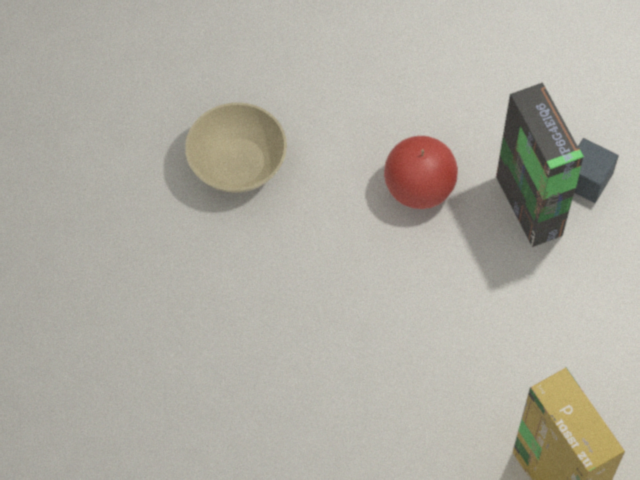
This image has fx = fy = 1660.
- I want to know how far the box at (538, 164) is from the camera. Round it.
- 5 ft.
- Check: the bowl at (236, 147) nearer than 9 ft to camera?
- Yes.
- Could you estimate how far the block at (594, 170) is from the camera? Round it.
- 6 ft.
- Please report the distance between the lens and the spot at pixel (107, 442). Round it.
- 6 ft.
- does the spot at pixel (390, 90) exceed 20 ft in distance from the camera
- No.
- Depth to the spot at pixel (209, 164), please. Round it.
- 6 ft.
